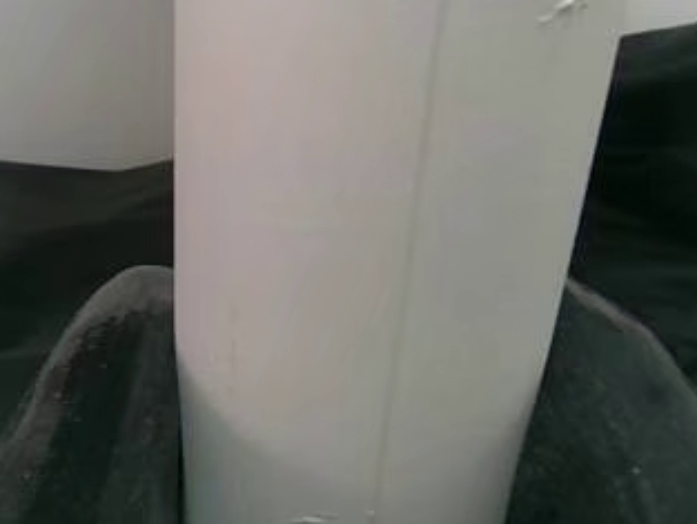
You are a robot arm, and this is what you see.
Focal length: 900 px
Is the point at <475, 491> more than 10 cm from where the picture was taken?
no
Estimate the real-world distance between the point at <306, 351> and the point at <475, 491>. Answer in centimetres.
2 cm
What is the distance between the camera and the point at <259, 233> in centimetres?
6 cm
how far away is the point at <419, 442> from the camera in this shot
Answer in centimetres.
7 cm
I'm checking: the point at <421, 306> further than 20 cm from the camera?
no
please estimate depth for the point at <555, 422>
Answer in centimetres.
7 cm
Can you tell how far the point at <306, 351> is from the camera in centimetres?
6 cm
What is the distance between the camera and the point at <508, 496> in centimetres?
8 cm
